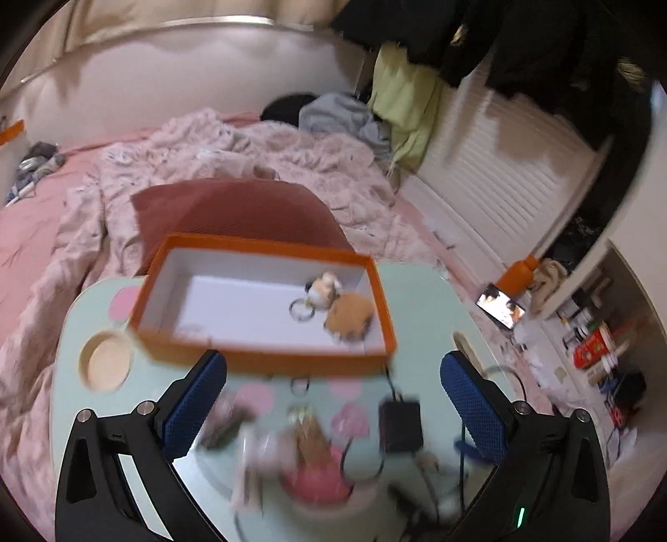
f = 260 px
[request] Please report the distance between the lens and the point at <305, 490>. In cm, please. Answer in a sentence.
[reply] The distance from the camera to the point at <305, 490> is 16.6 cm.
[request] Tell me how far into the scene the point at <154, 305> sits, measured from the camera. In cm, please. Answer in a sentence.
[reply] The depth of the point at <154, 305> is 21.4 cm.
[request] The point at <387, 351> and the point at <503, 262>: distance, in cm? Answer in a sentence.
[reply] The point at <387, 351> and the point at <503, 262> are 64.0 cm apart.
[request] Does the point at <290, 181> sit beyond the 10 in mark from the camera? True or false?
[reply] True.
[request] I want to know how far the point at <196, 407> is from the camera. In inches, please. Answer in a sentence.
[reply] The point at <196, 407> has a depth from the camera of 3.0 in.
